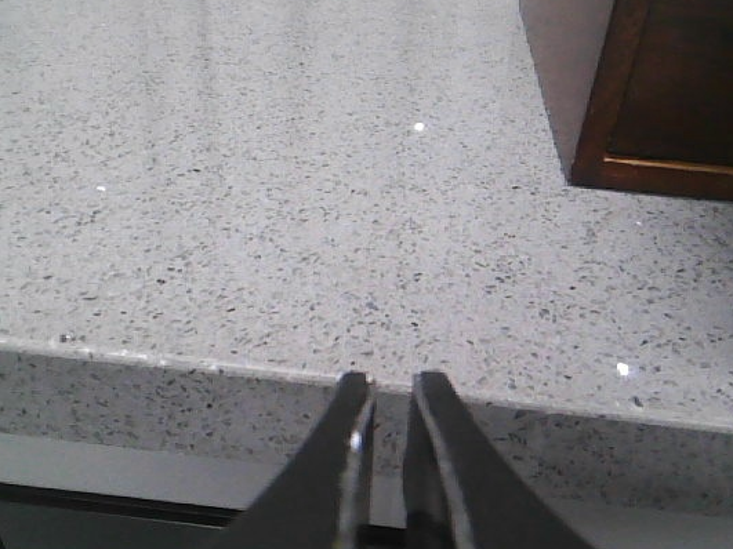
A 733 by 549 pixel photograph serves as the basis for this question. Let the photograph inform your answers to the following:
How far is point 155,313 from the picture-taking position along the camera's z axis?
0.202 metres

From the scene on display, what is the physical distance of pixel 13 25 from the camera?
1.244 ft

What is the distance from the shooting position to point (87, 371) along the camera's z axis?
191mm

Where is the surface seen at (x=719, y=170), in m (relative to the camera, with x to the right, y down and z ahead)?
(0.138, -0.041, 0.260)

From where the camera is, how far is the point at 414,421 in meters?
0.102

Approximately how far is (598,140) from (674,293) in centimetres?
7.0

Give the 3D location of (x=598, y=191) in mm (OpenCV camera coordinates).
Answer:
(94, -34, 270)

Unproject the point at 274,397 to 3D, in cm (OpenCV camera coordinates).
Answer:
(-2.5, 3.3, 18.9)

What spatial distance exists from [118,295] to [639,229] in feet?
0.594

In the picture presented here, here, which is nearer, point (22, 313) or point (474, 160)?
point (22, 313)

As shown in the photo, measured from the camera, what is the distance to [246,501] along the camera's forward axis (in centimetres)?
21.7

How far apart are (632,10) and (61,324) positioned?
0.207 metres

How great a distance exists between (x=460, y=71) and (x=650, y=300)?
0.196 metres

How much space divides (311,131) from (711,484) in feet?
0.660

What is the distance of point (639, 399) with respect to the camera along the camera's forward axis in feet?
0.603

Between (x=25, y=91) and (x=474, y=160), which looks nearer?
(x=474, y=160)

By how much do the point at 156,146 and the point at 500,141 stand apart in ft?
0.483

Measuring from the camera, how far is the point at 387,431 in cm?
18.7

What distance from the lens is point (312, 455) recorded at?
8.6 cm

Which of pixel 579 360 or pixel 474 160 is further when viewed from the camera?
pixel 474 160

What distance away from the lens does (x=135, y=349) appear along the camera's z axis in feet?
0.626

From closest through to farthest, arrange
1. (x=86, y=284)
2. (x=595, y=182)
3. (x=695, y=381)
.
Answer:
(x=695, y=381)
(x=86, y=284)
(x=595, y=182)

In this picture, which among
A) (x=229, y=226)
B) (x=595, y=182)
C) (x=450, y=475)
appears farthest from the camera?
(x=595, y=182)
